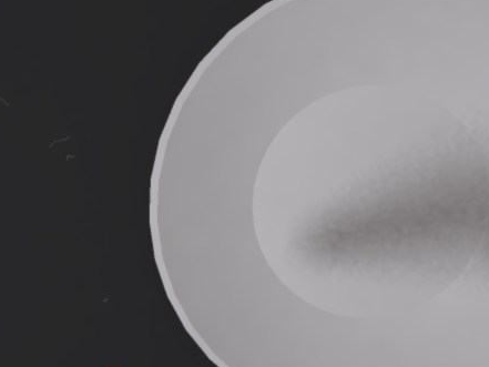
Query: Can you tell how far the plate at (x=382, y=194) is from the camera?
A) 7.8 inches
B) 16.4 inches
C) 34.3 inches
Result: A
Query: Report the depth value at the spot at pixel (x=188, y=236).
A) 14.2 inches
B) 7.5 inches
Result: B
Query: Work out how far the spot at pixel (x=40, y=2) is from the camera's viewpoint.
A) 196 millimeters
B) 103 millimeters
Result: A
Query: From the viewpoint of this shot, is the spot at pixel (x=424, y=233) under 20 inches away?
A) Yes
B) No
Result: A
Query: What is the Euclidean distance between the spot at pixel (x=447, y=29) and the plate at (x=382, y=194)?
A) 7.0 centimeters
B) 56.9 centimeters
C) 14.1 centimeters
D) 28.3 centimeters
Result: A
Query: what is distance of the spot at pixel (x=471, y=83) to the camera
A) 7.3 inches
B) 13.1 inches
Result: A
